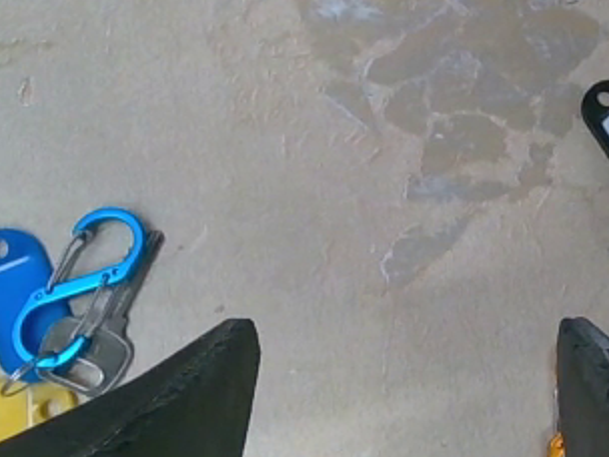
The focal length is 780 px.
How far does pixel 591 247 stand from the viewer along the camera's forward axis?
24.5 centimetres

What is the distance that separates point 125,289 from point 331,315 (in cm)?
6.3

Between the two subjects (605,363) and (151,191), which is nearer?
(605,363)

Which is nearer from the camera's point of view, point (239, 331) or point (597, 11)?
point (239, 331)

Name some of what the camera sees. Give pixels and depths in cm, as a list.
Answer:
- blue tag (1,281): 25.3 cm
- blue carabiner (75,287): 24.7 cm

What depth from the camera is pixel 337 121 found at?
25.9 cm

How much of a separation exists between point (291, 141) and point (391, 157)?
0.108ft

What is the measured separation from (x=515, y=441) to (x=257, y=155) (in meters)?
0.123

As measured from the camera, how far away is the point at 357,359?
24.5 cm

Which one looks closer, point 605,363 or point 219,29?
point 605,363

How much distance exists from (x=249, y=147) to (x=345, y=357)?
7.4 centimetres

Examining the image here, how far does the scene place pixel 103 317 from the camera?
0.249m

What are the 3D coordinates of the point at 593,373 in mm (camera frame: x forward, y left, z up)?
(108, -41, -21)

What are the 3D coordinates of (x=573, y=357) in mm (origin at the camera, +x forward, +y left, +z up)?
(120, -43, -21)

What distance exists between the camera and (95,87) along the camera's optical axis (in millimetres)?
266

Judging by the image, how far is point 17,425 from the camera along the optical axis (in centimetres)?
24.6

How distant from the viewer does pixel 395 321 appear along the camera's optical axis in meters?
0.246

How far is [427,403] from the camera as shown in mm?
241
